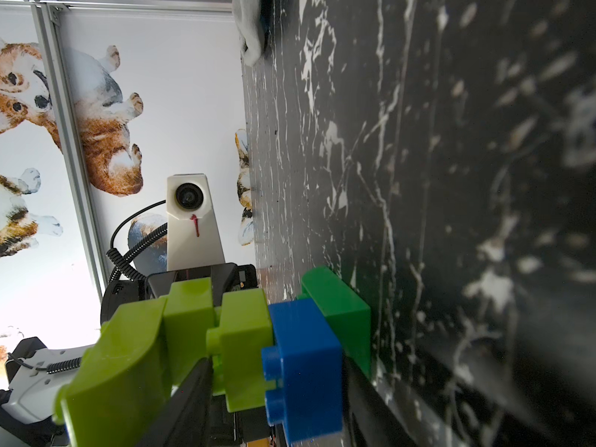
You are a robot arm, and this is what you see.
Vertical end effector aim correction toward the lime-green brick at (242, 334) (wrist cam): Up
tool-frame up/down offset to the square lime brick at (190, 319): Up: 15 millimetres
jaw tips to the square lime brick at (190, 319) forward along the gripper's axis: 8 millimetres
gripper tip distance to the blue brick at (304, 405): 19 millimetres
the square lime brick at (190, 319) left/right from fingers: Left: 34 millimetres
